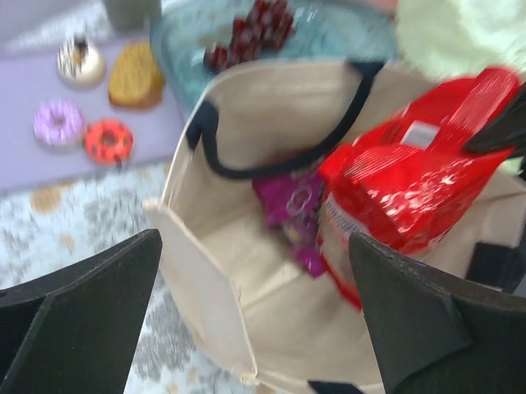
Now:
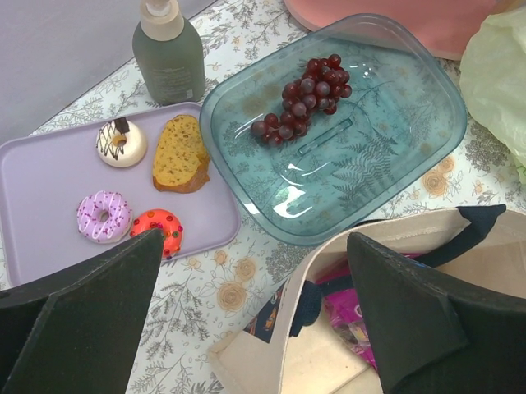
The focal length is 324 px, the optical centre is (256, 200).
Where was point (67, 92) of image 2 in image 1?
[31, 16]
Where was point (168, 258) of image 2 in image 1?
[119, 165]
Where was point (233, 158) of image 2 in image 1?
[187, 84]
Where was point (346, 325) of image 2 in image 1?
[280, 224]
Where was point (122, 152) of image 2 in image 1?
[80, 70]
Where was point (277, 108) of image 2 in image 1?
[230, 44]
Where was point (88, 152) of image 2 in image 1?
[49, 70]
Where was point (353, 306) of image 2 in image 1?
[285, 203]
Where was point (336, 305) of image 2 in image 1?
[268, 198]
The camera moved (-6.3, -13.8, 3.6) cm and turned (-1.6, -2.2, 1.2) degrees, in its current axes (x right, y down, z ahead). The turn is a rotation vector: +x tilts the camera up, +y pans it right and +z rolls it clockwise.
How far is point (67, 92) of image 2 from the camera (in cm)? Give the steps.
Same point in image 1: (31, 16)
Lens distortion: small
With the camera's turn undone = (31, 16) rotated by (1.6, 2.2, -1.2) degrees = (42, 13)
Disparity in y = 13 - 92 = -79 px
Pixels from centre = 13 - 200 = -187 px
Depth = (focal length * move down - pixels from centre * move ahead) / disparity = (324 * (-13.8) - (-187) * 3.6) / (-79) = (-4471.2 - (-673.2)) / (-79) = -3798 / (-79) = 48.1 cm
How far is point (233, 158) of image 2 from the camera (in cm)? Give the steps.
Same point in image 1: (187, 84)
Lens distortion: small
With the camera's turn undone = (187, 84) rotated by (1.6, 2.2, -1.2) degrees = (197, 76)
Disparity in y = 76 - 158 = -82 px
Pixels from centre = 76 - 200 = -124 px
Depth = (focal length * move down - pixels from centre * move ahead) / disparity = (324 * (-13.8) - (-124) * 3.6) / (-82) = (-4471.2 - (-446.4)) / (-82) = -4024.8 / (-82) = 49.1 cm
